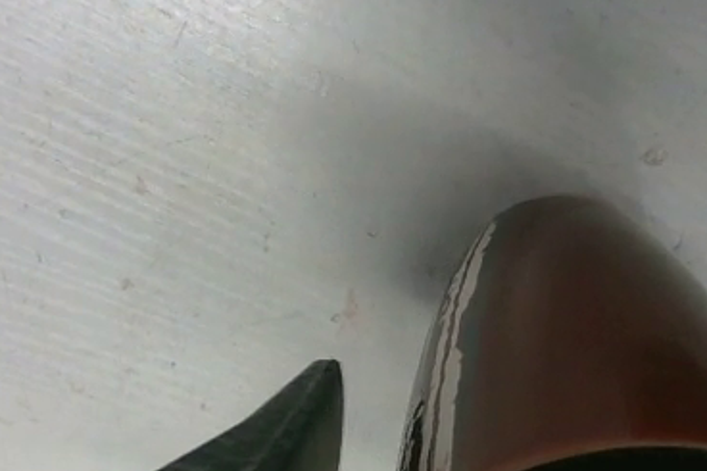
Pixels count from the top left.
Is the glossy brown mug at (608,362) to the gripper's left or to its right? Use a full sentence.
=> The glossy brown mug at (608,362) lies to the gripper's right.
What's the distance from my viewpoint to the glossy brown mug at (608,362)? Give it in mm. Use a full sentence.
=> The camera is separated from the glossy brown mug at (608,362) by 101 millimeters.
